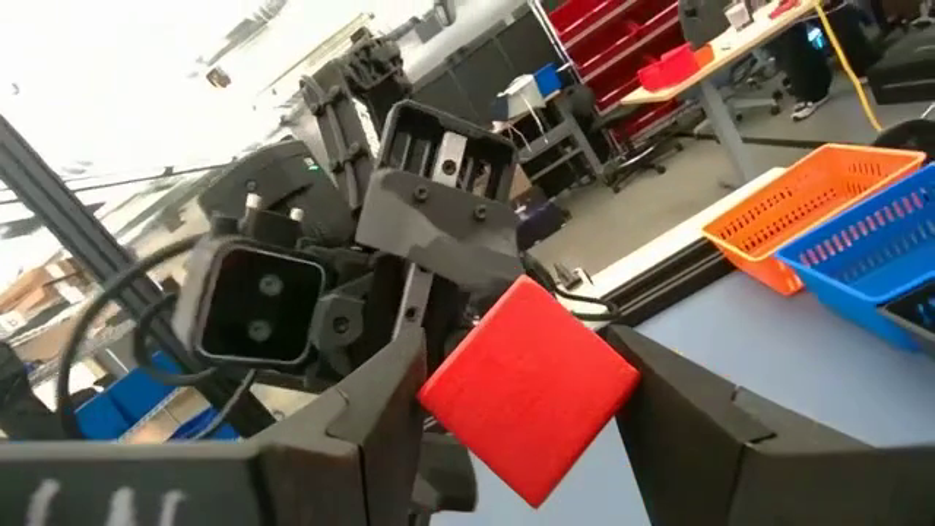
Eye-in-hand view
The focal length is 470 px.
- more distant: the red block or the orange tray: The orange tray.
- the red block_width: 2.8 cm.
